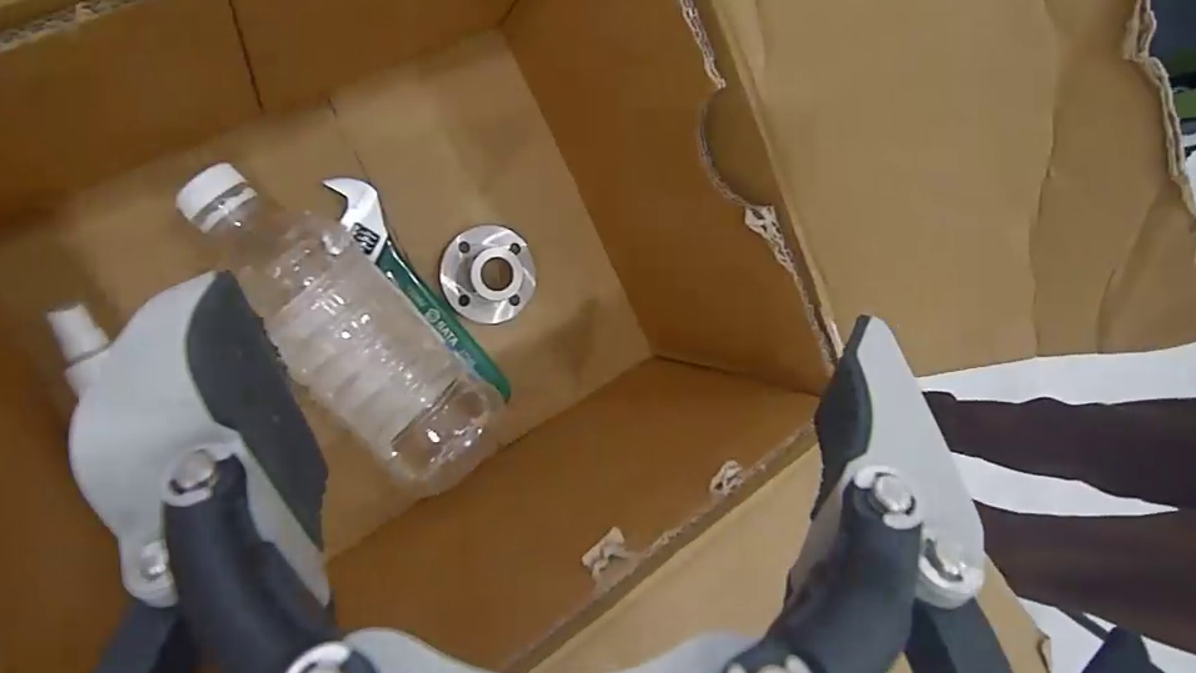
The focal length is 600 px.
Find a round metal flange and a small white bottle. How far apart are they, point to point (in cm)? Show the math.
Round metal flange: pixel (488, 277), depth ≈ 32.7 cm
Small white bottle: pixel (66, 336), depth ≈ 24.3 cm
Difference in the image plane ≈ 17.2 cm
Depth difference = 32.7 - 24.3 = 8.4 cm
Straight-line distance = √(difference in the image plane² + depth difference²) = √(17.2² + 8.4²) = 19.1 cm
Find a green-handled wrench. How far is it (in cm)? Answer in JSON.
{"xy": [410, 290], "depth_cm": 31.1}
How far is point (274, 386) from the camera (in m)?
0.103
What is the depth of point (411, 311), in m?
0.295
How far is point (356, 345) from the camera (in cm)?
28.6
